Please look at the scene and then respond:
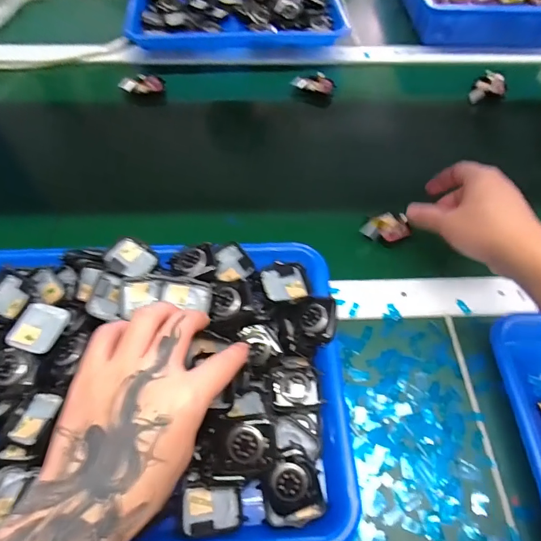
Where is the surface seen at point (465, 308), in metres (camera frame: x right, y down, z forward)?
(0.188, 0.037, 0.392)

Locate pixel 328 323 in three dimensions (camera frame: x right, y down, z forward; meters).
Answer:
(0.048, 0.044, 0.341)

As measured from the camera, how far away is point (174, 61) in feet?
2.031

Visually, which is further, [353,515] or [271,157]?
[271,157]

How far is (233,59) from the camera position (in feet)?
2.078

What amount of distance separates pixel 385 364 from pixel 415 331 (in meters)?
0.046

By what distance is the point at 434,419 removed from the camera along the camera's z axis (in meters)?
0.337

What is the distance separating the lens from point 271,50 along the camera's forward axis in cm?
62.9

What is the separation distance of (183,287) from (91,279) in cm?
8.1

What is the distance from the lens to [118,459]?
8.35 inches

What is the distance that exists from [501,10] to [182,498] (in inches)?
29.00

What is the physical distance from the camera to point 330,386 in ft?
1.077

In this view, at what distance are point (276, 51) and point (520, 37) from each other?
1.263ft

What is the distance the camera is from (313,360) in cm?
34.6

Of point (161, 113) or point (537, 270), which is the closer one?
point (537, 270)

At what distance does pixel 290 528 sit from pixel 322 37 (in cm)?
62.8

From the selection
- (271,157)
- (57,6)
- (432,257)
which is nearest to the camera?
(432,257)

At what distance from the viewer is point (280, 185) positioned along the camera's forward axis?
125.4 cm

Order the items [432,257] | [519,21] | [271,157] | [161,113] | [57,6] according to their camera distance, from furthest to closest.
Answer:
[271,157] → [161,113] → [57,6] → [519,21] → [432,257]

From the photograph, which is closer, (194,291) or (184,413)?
(184,413)

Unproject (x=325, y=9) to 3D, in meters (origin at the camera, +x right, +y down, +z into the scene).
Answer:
(0.084, -0.399, 0.624)

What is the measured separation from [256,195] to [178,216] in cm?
26.6

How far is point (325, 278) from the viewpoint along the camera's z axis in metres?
0.378
